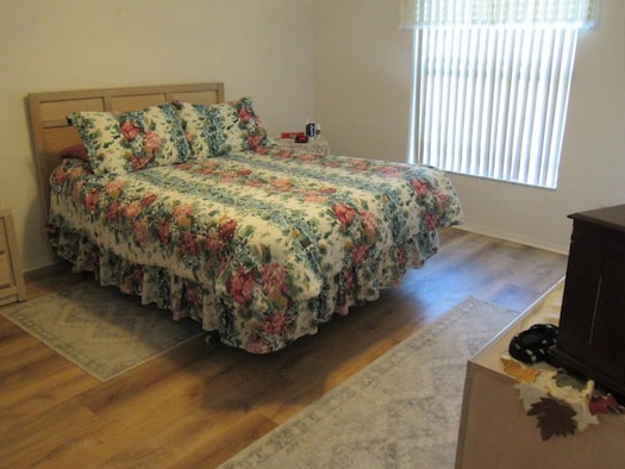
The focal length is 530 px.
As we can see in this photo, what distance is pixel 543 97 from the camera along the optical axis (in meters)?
3.68

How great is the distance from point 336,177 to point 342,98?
2136mm

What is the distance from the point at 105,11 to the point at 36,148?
100cm

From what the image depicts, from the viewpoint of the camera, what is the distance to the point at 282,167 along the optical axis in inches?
129

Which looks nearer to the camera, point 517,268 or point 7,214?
point 7,214

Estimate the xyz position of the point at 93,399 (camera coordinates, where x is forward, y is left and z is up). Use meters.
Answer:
(2.26, 0.91, -0.69)

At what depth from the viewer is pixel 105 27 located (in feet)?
11.5

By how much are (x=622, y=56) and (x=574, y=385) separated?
9.93ft

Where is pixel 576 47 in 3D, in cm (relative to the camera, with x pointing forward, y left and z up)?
(344, -177, 126)

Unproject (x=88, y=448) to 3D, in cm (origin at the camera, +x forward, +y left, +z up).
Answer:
(200, 82, -78)

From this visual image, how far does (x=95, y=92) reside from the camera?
3.50m

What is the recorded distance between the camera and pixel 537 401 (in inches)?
41.6

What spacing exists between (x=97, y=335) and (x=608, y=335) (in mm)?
2419

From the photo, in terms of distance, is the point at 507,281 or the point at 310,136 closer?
the point at 507,281

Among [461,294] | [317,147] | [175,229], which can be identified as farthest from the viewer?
[317,147]

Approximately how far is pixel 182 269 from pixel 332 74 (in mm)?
3018

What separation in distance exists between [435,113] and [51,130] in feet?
9.30

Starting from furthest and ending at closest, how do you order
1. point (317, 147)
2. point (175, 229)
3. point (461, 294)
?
point (317, 147) → point (461, 294) → point (175, 229)

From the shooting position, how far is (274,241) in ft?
7.14

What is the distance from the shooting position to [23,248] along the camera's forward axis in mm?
3442

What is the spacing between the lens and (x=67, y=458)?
1954 mm

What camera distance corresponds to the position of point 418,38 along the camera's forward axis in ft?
13.9

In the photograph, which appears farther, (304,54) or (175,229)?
(304,54)
